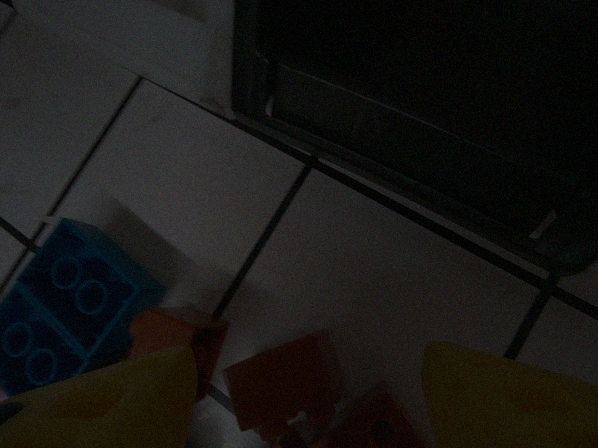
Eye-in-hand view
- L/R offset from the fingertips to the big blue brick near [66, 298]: Left by 96 millimetres
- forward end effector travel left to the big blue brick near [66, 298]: 51 millimetres
